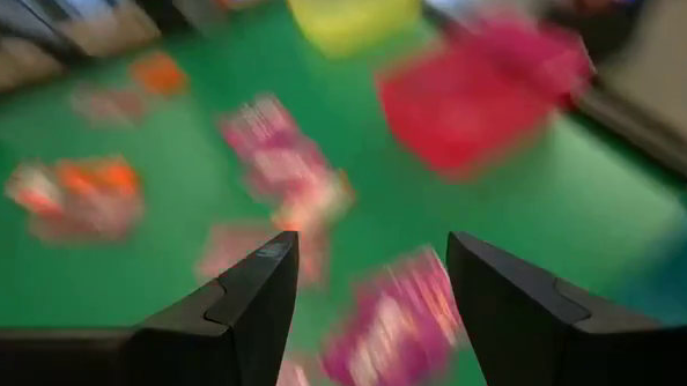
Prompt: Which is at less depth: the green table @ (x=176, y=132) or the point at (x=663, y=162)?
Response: The point at (x=663, y=162)

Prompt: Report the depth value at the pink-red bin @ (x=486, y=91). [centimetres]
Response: 35.3 centimeters

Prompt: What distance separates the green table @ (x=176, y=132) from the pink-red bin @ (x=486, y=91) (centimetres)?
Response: 31.8 centimeters

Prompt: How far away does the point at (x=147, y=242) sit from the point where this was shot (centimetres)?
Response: 33.0 centimeters

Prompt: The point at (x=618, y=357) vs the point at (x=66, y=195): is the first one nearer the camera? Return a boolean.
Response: True

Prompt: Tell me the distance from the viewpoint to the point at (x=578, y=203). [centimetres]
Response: 30.4 centimeters

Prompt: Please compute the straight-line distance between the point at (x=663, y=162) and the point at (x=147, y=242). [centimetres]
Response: 45.0 centimeters

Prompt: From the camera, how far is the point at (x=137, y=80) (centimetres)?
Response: 45.8 centimeters

